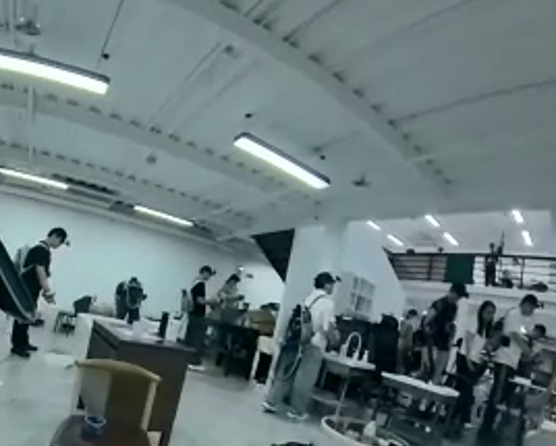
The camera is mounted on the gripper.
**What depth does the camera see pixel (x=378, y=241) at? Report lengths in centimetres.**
587.3 centimetres

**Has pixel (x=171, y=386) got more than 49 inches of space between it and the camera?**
yes

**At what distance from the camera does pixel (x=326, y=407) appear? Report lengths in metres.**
3.989 metres

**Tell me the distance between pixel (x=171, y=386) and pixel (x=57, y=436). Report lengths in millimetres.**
895 millimetres

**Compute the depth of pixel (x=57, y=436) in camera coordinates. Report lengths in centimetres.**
74.5 centimetres

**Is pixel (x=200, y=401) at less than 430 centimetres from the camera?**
yes

